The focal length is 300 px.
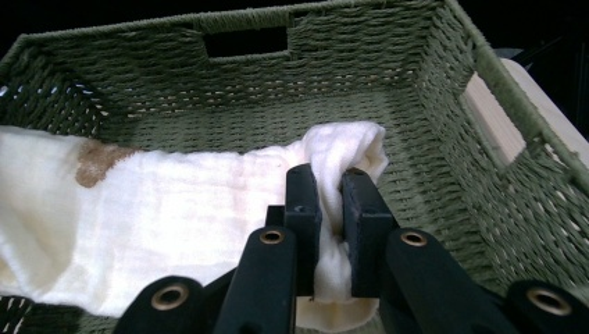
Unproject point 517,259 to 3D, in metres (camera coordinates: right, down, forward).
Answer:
(0.160, 0.067, 0.215)

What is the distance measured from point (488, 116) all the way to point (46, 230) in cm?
39.7

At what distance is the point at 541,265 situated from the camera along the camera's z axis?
0.20m

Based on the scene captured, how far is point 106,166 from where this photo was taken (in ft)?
0.33

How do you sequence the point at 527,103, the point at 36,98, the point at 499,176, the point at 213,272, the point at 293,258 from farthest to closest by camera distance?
the point at 36,98, the point at 499,176, the point at 527,103, the point at 213,272, the point at 293,258

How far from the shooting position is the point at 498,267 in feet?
0.77

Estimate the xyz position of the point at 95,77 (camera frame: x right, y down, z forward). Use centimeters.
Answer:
(-19.9, -9.0, 30.0)

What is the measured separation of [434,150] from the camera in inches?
12.31

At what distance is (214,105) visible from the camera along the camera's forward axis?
354 millimetres

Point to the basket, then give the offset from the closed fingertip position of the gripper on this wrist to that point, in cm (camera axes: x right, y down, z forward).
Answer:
(445, 131), offset (14.0, -4.1, 18.5)

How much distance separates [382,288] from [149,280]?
0.07 m

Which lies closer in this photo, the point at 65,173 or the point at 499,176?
the point at 65,173

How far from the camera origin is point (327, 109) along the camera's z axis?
35.3 cm

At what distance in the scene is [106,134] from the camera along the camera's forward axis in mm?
342

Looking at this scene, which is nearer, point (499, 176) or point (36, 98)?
point (499, 176)

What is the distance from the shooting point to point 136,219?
94 millimetres

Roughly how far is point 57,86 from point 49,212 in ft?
0.85

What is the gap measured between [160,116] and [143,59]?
0.260 ft
